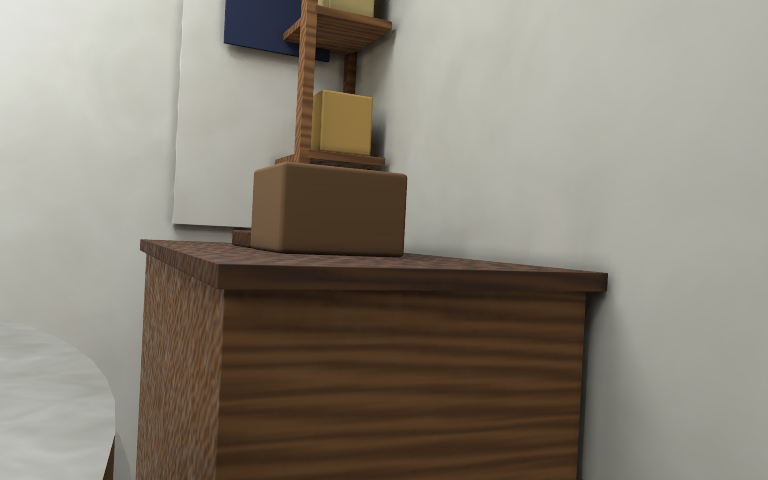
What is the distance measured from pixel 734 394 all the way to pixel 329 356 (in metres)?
0.697

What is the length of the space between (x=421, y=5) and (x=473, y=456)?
4.961 feet

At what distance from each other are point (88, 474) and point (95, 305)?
6.760 ft

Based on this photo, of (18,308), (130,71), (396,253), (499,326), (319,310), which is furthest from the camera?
(130,71)

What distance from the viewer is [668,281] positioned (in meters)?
1.168

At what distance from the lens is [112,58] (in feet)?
7.262

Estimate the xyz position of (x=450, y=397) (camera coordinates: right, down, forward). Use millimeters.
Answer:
(128, 304, 1178)

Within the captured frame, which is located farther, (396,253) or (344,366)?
(396,253)

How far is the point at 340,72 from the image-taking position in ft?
8.455

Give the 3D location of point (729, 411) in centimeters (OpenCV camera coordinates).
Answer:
(59.4, 29.5, 104.9)

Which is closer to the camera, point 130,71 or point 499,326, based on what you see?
point 499,326

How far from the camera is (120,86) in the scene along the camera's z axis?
222.8 cm

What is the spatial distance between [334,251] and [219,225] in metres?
1.014

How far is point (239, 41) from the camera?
2.350m

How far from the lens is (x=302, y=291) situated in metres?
1.038

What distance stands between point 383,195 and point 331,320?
22.19 inches

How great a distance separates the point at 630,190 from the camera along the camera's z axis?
1.258m

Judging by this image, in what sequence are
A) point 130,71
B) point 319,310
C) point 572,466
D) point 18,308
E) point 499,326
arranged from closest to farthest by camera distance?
point 319,310, point 499,326, point 572,466, point 18,308, point 130,71

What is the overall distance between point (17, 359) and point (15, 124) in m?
1.784

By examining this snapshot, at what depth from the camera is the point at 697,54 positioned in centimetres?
113.2

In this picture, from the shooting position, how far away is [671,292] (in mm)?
1161

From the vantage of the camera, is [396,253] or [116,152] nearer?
[396,253]

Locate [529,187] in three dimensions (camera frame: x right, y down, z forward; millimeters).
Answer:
(368, -133, 1542)
